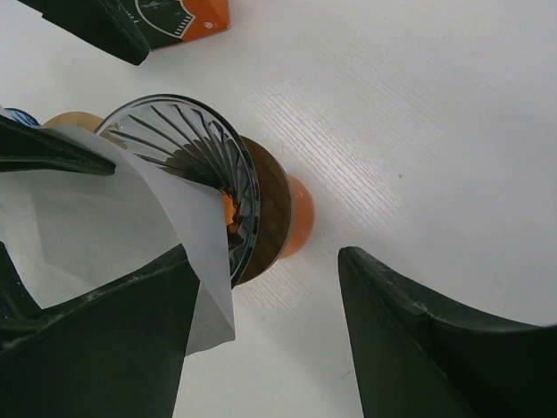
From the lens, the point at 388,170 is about 13.2 inches away.
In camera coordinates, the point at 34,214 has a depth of 6.2 inches.
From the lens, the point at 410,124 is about 13.1 inches away.
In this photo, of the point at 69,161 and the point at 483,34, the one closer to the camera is the point at 69,161.
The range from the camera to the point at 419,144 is 13.0 inches.
